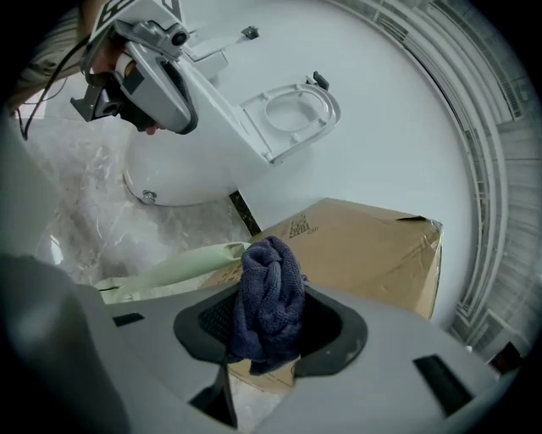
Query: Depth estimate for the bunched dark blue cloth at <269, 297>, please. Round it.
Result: 3 inches
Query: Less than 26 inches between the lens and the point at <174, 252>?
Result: yep
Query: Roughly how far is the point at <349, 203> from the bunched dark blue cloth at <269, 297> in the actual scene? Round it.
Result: 18 inches
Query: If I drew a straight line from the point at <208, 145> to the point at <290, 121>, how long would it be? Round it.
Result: 20 inches
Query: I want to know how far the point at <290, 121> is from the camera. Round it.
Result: 23 inches
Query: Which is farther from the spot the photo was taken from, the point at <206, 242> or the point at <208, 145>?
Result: the point at <206, 242>
